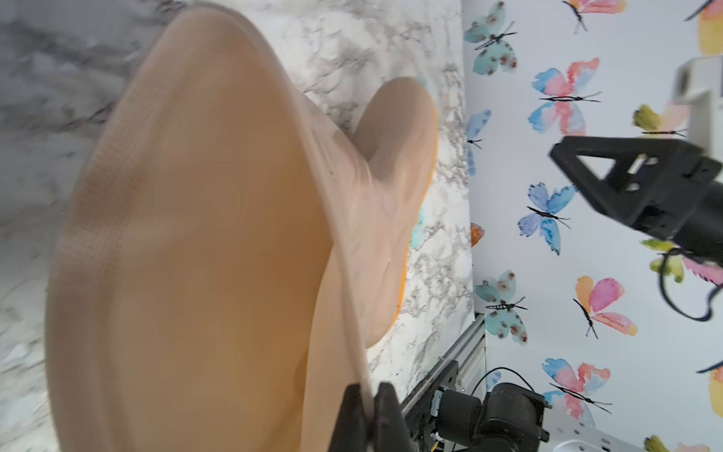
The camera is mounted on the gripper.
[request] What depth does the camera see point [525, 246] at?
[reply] 71.9 centimetres
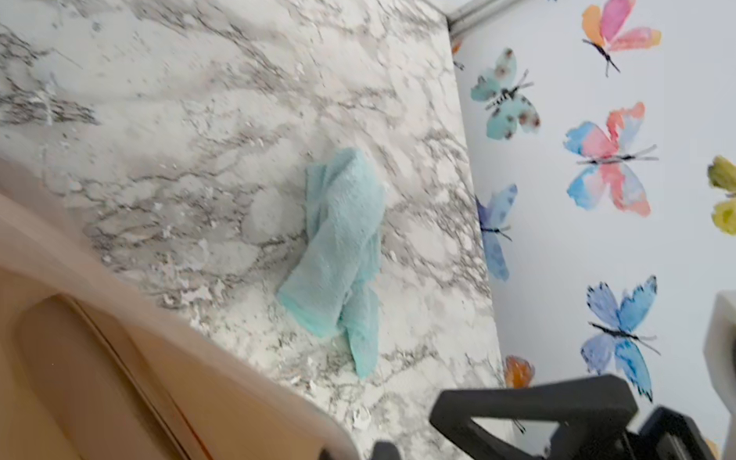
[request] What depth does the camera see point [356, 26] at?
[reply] 67.3 centimetres
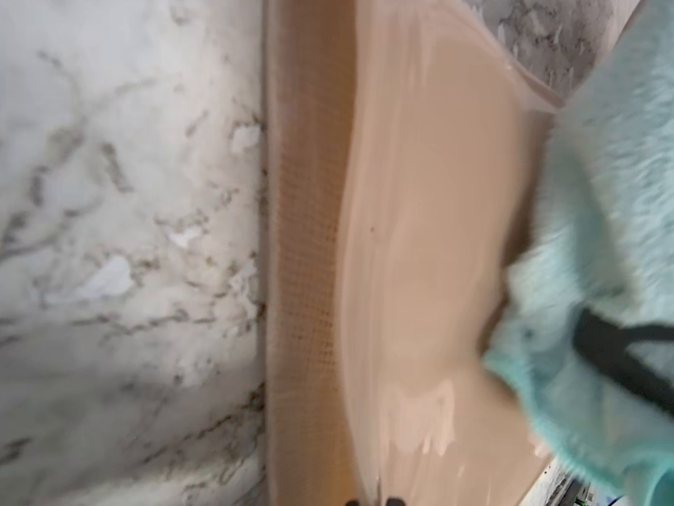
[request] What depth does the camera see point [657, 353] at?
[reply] 11.8 centimetres
